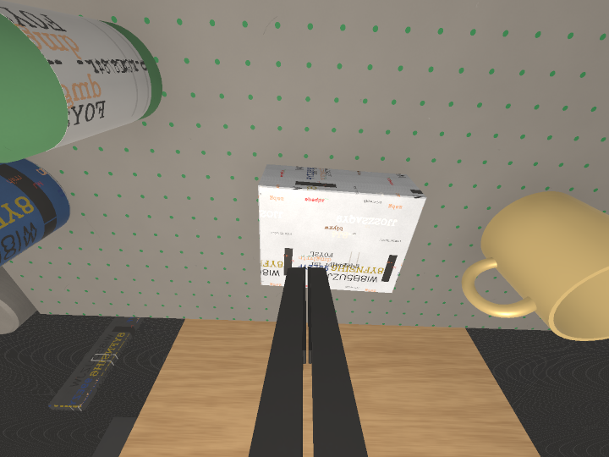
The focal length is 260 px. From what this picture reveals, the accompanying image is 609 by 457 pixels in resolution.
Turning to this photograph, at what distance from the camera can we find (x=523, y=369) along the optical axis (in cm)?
191.9

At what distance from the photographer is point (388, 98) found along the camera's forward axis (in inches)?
7.15

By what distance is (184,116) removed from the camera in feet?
0.624

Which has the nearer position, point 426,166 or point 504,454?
point 426,166

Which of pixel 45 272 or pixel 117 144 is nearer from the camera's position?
pixel 117 144

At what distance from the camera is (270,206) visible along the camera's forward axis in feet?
0.590

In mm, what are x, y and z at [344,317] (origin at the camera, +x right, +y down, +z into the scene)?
(48, 108, 310)

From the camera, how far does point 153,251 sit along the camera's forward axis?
0.852 ft

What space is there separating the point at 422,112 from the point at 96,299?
0.385 metres

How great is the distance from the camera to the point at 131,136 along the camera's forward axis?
19.9 centimetres

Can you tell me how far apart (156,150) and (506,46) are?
255 millimetres

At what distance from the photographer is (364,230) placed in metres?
0.189

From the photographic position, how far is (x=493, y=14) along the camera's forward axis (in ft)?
0.512

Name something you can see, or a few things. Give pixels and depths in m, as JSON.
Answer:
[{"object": "mug", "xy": [549, 264], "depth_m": 0.178}, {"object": "box", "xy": [337, 225], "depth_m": 0.187}, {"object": "bottle", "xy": [68, 79], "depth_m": 0.108}]

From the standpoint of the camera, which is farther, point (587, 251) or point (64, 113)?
point (587, 251)

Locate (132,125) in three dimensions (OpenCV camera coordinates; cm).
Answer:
(-13.0, -7.8, 19.4)

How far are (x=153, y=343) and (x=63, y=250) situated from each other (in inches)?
75.74

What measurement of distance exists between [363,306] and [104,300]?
30.2 centimetres
